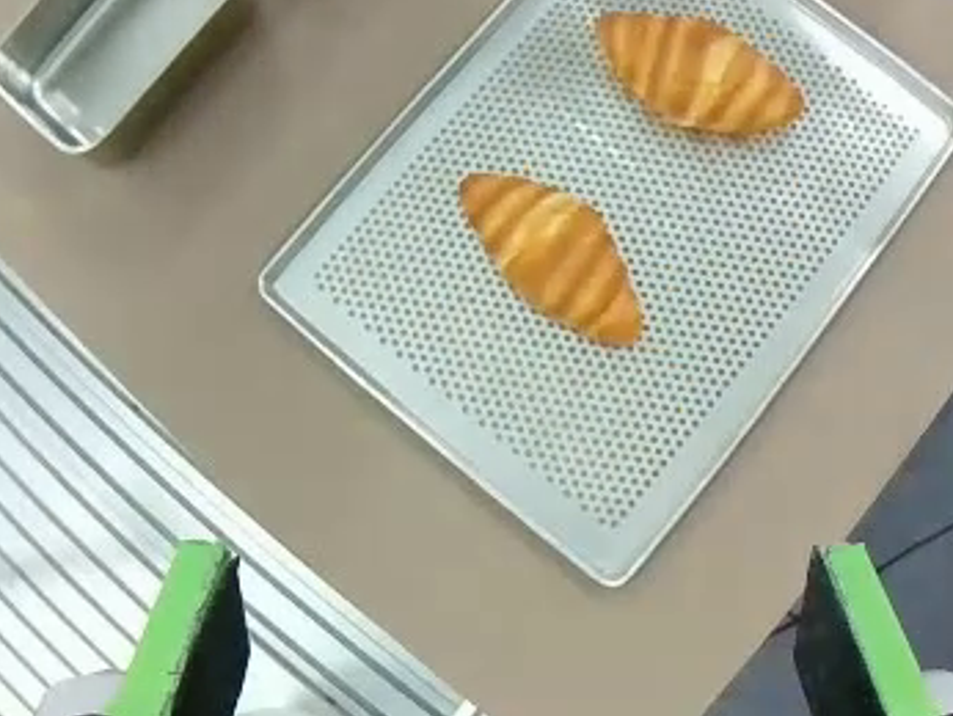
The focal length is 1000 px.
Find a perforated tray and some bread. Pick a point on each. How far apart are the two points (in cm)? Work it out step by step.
Perforated tray: at (747, 238), depth: about 64.9 cm
Bread: at (552, 246), depth: about 60.3 cm
Offset across the image: about 13.1 cm
Depth offset = 64.9 - 60.3 = 4.6 cm
Straight-line distance = sqrt(offset across the image^2 + depth offset^2) = sqrt(13.1^2 + 4.6^2) = 13.9 cm
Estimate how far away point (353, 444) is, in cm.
62.9
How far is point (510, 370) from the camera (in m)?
0.635
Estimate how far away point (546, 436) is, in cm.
62.6
